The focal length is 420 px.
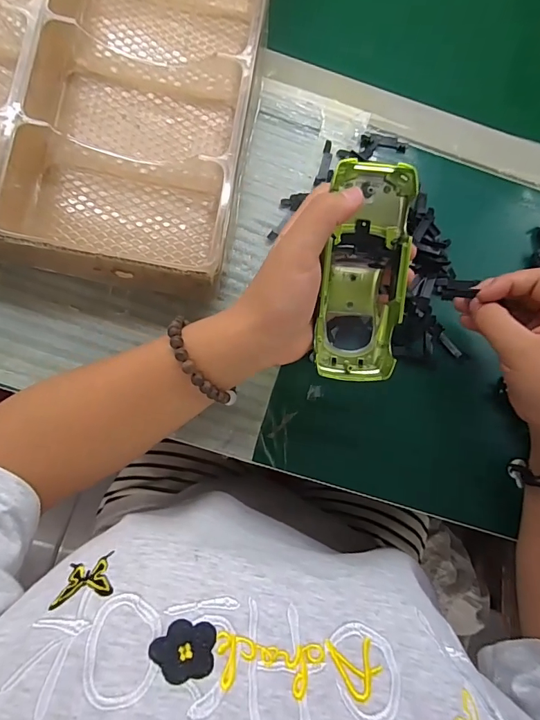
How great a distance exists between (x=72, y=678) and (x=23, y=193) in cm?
30.9

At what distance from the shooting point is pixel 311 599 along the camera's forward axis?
0.721 ft

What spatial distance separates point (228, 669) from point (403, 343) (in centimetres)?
24.8

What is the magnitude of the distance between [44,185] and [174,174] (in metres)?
0.098

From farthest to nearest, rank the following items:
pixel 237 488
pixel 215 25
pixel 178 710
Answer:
1. pixel 237 488
2. pixel 215 25
3. pixel 178 710

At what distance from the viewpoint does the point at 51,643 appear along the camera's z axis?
172mm

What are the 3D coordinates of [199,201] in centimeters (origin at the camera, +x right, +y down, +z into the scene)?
(-5.6, -12.5, 33.1)

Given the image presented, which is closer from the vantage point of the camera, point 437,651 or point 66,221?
point 437,651

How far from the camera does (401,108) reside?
1.199 feet

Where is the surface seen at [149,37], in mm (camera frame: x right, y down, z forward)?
(-100, -267, 347)

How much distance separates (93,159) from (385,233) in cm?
23.6

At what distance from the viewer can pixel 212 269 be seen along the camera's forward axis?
285mm

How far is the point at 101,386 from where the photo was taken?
267 millimetres

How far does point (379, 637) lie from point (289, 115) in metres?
0.378

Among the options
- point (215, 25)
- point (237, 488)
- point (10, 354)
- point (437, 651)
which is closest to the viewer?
point (437, 651)

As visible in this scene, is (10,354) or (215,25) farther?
(215,25)

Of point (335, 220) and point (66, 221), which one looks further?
point (66, 221)

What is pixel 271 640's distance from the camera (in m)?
0.201

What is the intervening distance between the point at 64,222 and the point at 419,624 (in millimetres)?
350

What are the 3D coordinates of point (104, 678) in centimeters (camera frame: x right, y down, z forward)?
(-6.6, 12.6, 16.6)

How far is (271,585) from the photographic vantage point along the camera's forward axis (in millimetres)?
221

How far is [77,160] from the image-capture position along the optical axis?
0.329 meters

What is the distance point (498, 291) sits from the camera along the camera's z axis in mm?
286
